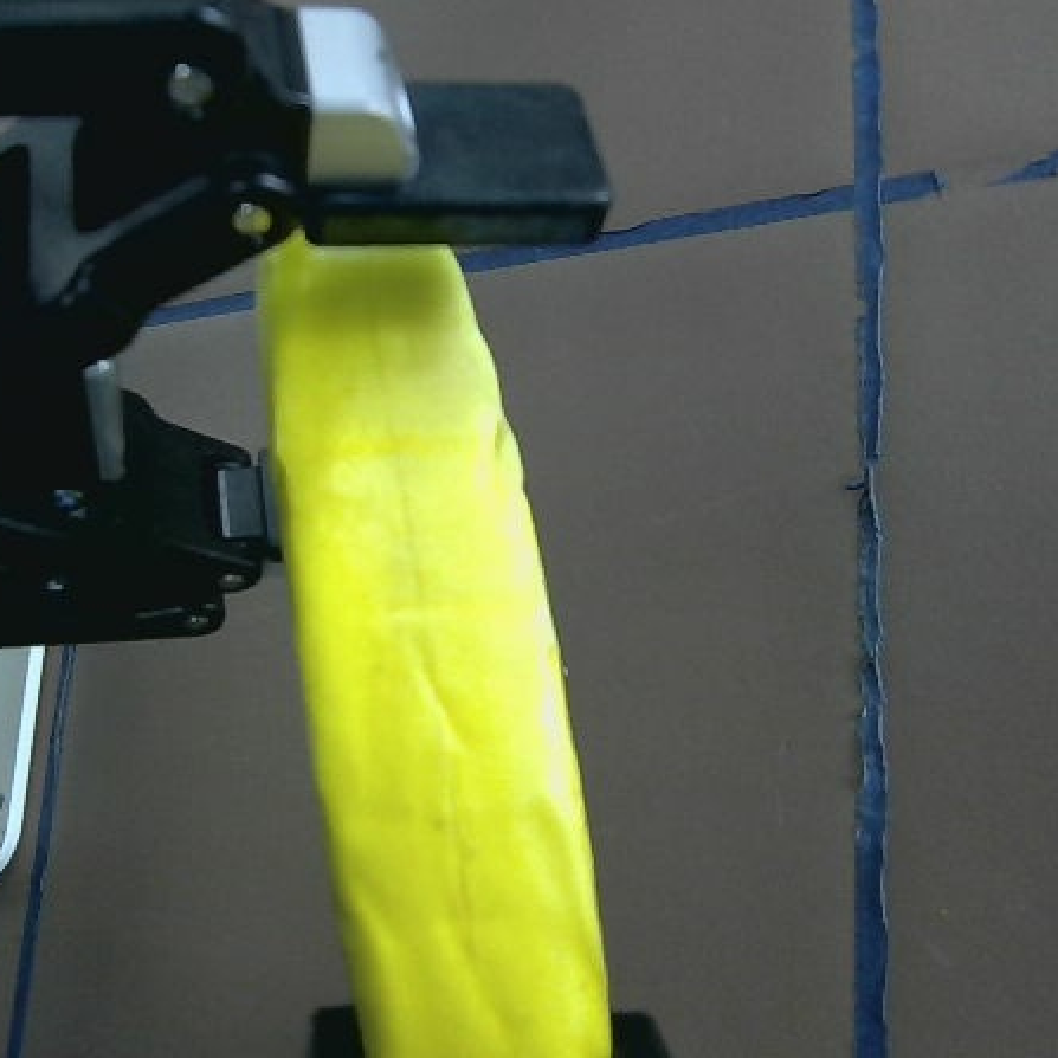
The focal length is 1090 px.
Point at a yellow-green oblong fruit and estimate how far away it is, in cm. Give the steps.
Position in the image: (424, 630)
Edges: (303, 670), (555, 632)
Apparent size = sqrt((555 - 303)**2 + (670 - 632)**2) = 255 px
True size ~ 3.0 cm
Depth = focal length * true size / apparent size = 1090 * 3.0 / 255 = 12.8 cm
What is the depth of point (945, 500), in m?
0.371
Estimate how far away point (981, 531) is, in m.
0.364
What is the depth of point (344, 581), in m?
0.129
